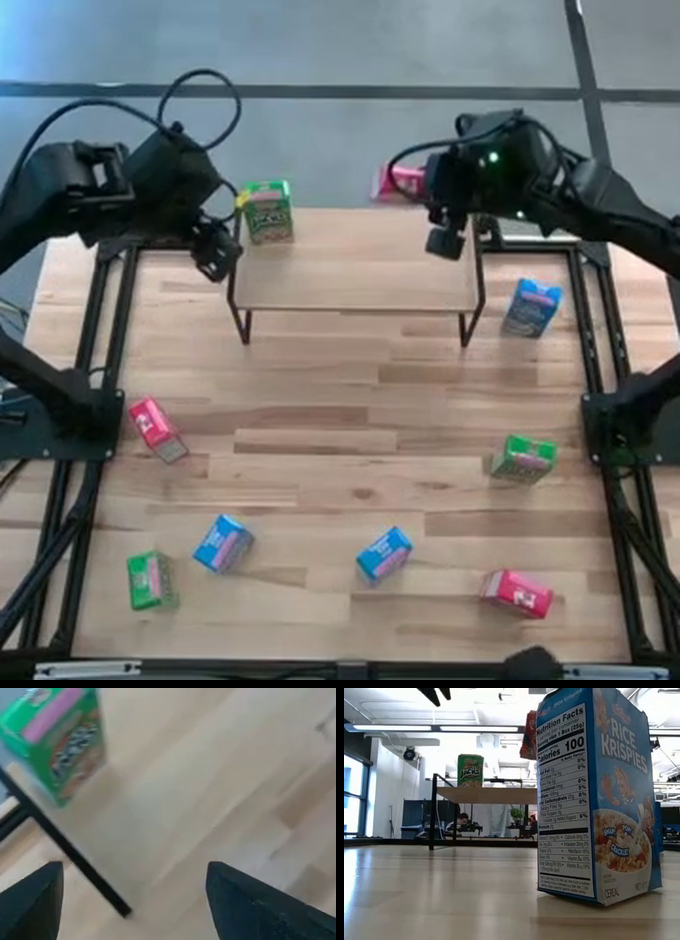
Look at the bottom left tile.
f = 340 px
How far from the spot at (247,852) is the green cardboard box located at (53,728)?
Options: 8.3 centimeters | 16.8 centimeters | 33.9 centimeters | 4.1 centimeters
33.9 centimeters
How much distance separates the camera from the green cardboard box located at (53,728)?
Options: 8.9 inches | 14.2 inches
8.9 inches
